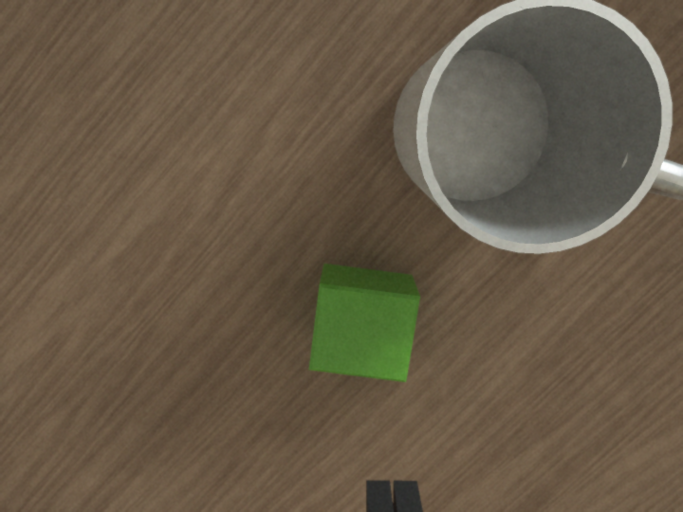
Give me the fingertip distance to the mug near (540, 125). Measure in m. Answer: 0.197
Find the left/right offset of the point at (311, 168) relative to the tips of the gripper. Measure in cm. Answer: left 2.8
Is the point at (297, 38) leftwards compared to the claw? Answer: Yes.
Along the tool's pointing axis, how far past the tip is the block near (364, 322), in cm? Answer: 12.5
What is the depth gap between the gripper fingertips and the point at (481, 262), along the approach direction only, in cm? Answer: 16.4
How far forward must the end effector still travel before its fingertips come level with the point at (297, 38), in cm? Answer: 16.4
